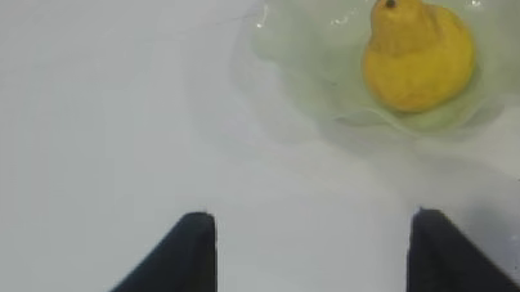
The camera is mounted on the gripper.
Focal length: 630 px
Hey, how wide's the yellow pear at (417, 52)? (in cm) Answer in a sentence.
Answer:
To fit around the yellow pear at (417, 52), the fingers should spread 7.0 centimetres.
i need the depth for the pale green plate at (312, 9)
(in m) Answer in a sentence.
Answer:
The camera sees the pale green plate at (312, 9) at a depth of 0.482 metres.
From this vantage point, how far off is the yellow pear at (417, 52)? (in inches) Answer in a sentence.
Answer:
The estimated depth of the yellow pear at (417, 52) from the camera is 15.4 inches.
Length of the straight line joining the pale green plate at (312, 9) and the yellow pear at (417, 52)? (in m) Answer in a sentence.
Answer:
Measured in 3D, the distance from the pale green plate at (312, 9) to the yellow pear at (417, 52) is 0.118 metres.
